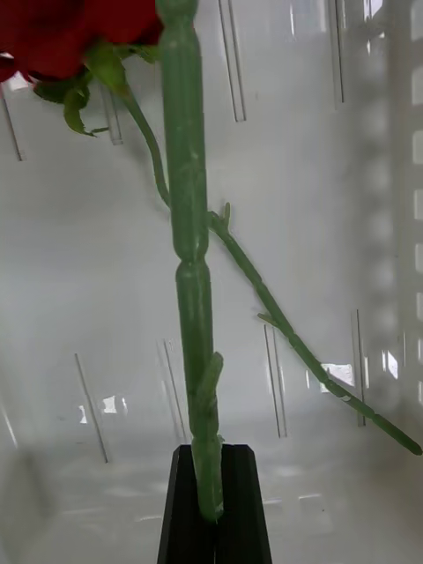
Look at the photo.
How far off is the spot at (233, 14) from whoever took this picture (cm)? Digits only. 15.2
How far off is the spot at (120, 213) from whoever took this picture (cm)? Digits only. 17.0
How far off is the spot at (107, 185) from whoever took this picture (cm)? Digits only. 16.7
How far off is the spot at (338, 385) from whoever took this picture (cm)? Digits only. 19.2
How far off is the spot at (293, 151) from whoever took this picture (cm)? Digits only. 16.3
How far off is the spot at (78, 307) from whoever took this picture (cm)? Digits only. 18.3
